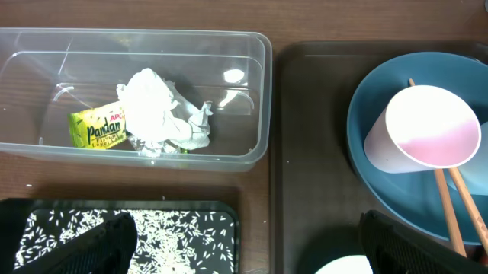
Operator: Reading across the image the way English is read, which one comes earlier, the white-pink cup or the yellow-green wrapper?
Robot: the yellow-green wrapper
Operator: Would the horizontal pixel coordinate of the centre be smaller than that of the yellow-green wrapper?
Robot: no
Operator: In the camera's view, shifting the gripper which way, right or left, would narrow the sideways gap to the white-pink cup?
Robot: right
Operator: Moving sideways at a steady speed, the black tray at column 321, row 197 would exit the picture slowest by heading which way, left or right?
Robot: left
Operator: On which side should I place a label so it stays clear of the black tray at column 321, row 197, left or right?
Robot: left
